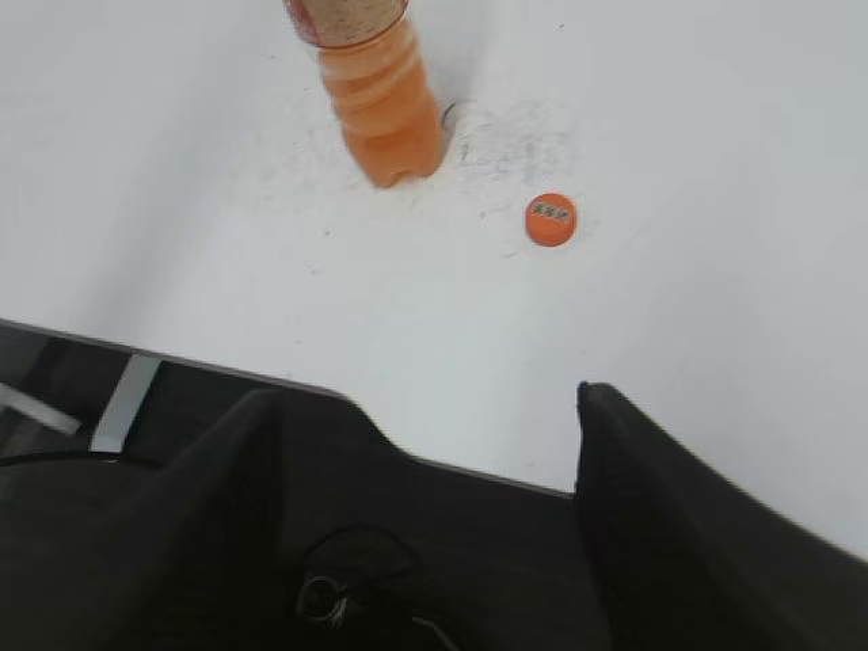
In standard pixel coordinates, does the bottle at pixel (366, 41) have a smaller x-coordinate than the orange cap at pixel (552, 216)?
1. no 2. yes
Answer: 2.
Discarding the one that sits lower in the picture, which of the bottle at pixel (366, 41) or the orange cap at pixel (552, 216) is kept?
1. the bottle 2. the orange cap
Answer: 1.
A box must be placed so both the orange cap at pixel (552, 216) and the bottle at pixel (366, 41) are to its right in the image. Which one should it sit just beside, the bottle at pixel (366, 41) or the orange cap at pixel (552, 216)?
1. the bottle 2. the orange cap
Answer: 1.
